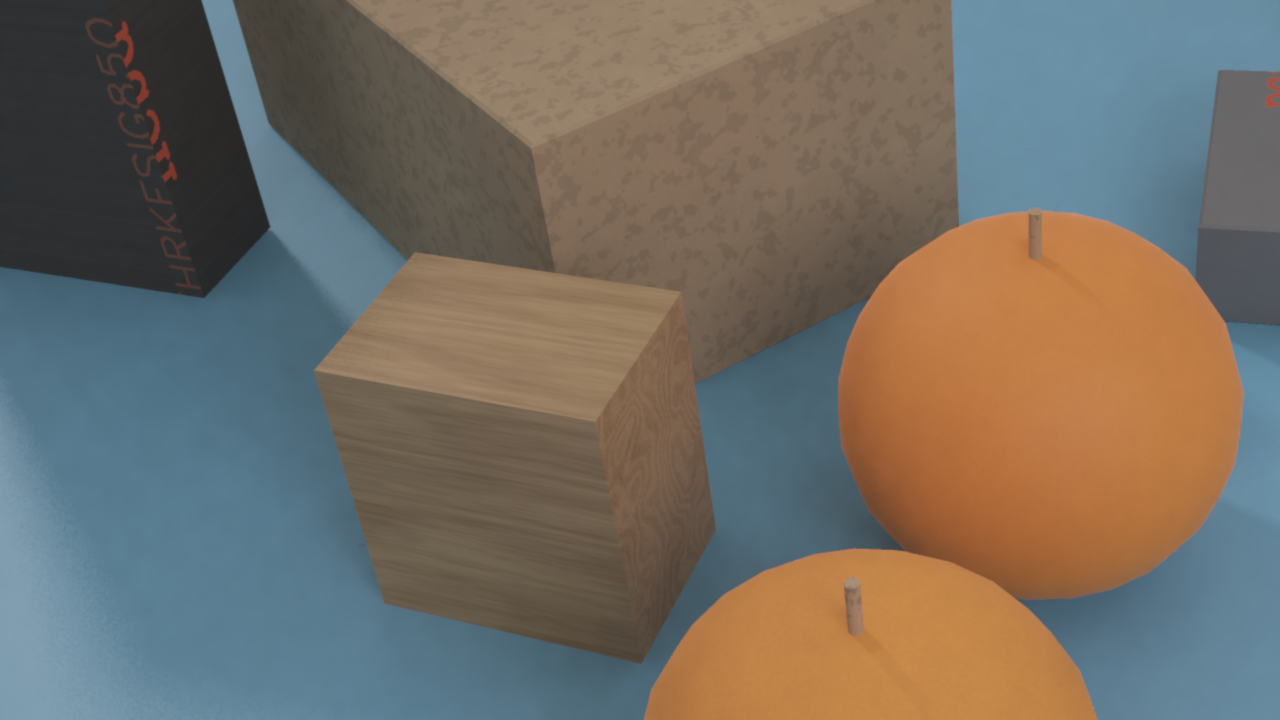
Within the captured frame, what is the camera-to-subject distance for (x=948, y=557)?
363mm

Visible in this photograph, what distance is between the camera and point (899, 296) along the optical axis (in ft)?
1.199

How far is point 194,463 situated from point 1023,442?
21.5 centimetres

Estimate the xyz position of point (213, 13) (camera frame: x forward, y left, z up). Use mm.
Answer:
(659, 150, 122)

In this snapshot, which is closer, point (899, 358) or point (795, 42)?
point (899, 358)

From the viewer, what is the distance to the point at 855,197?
0.456 meters

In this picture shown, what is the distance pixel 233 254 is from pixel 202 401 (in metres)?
0.061

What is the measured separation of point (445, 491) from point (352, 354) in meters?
0.033

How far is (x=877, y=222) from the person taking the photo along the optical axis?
1.524 feet

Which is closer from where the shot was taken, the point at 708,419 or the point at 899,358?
the point at 899,358

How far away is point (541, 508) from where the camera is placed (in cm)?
37.0

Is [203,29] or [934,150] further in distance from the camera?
[203,29]

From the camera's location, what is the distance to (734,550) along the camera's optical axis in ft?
1.348

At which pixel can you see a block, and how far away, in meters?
[524, 450], 0.361 meters

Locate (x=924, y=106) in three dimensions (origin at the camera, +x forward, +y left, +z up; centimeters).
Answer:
(45.4, -6.9, 6.1)

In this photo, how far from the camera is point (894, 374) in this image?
357 mm

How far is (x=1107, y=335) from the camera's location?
344mm

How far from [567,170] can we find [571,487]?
7.9 centimetres
